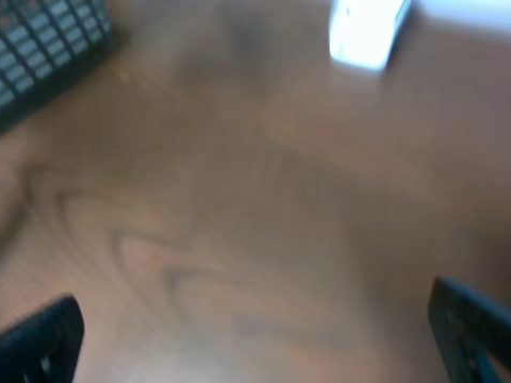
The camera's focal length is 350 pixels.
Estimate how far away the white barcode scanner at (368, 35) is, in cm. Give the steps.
Physical size: about 9.4 cm
Edge pixels: (329, 35), (396, 35)
Apparent size = 396 - 329 = 67 px
Distance = focal length * physical size / apparent size = 350 * 9.4 / 67 = 49.1 cm
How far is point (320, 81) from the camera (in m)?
0.51
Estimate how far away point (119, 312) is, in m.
0.37
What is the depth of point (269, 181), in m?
0.43
